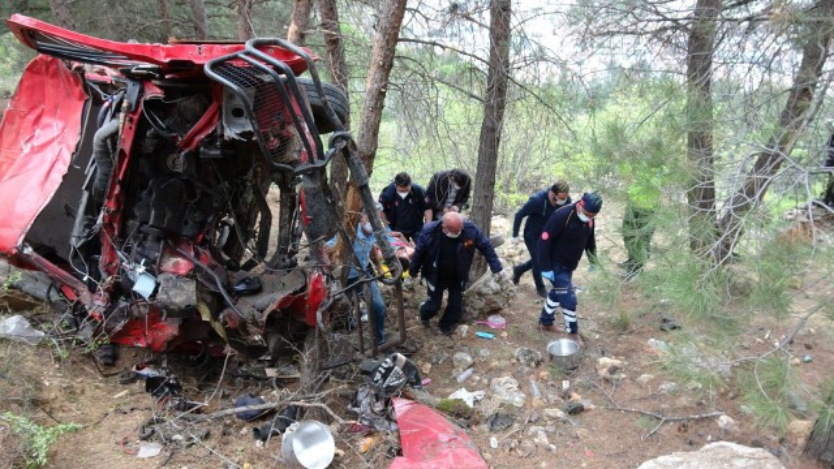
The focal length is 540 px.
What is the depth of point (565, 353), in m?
4.934
